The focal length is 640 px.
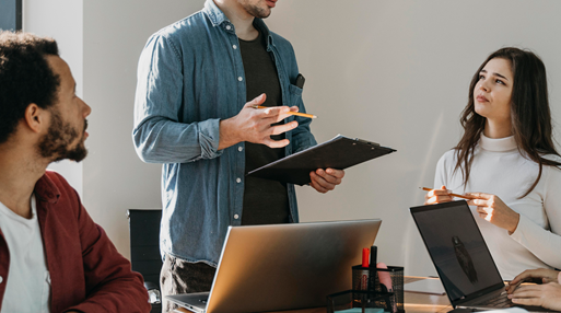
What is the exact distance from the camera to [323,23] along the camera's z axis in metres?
3.80

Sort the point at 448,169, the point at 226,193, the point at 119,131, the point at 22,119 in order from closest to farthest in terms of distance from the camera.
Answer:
the point at 22,119 < the point at 226,193 < the point at 448,169 < the point at 119,131

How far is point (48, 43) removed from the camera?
129 cm

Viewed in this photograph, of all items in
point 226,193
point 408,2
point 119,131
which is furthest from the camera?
point 408,2

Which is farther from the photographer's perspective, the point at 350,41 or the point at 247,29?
the point at 350,41

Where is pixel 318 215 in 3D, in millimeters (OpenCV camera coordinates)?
(233, 354, 3872)

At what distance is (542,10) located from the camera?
3.22m

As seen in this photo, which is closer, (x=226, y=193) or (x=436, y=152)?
(x=226, y=193)

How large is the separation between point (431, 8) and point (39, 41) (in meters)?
2.65

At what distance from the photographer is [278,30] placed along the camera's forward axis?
3.89 meters

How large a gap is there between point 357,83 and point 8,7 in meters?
1.88

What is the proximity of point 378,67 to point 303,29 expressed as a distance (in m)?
0.53

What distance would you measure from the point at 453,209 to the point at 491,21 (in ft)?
6.80

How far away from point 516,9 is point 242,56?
187 cm

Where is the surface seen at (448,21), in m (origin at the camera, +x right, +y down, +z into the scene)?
(0.92, -0.74, 3.46)

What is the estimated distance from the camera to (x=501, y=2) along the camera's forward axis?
10.9ft

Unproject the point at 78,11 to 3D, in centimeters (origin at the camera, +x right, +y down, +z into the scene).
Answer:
(-83, -60, 272)

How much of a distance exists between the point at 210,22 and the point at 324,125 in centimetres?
184

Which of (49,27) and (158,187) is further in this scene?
(158,187)

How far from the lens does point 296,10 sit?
12.6ft

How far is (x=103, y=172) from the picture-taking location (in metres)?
2.87

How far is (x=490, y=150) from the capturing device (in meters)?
2.30

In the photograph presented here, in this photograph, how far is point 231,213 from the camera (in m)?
1.92
